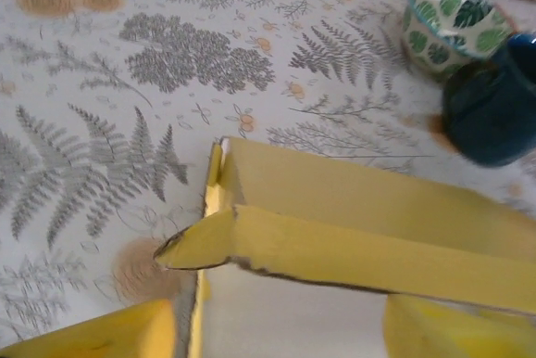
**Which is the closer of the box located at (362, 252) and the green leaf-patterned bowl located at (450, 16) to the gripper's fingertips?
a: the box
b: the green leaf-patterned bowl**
a

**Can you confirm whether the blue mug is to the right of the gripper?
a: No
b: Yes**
b

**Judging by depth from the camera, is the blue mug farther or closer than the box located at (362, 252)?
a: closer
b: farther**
b

